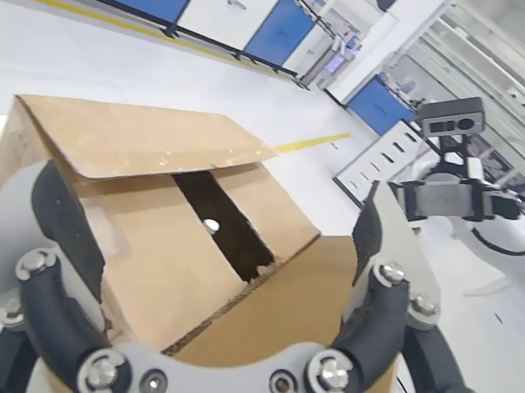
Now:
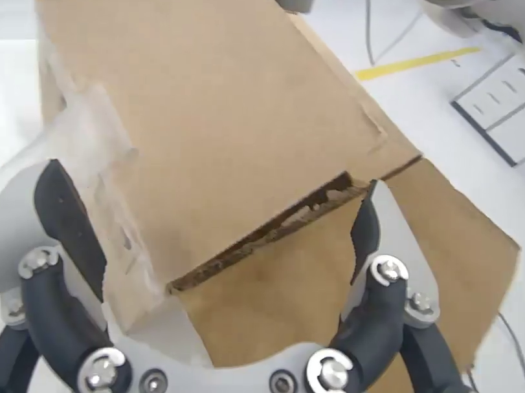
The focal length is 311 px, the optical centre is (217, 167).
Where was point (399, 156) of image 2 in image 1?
[306, 235]
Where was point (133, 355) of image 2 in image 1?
on the gripper
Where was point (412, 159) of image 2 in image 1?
[315, 236]
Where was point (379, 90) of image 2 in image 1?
[276, 166]
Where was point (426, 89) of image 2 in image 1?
[313, 167]
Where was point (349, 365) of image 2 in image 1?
on the gripper
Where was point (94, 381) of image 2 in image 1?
on the gripper
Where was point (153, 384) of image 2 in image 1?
on the gripper
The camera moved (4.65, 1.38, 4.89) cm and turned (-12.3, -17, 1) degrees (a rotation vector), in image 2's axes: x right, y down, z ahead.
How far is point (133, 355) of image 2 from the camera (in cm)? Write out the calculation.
In image 1: it moves with the camera, so can't triangulate
Depth: about 6.4 cm
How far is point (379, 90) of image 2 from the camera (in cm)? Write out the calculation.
In image 1: (276, 166)
Lens distortion: small
Corrected for the turn = (276, 166) rotated by (12.3, 17, -1) degrees = (383, 92)
Disparity in x = 383 - 379 = 4 px, too small to triangulate
Depth: about 230.0 cm
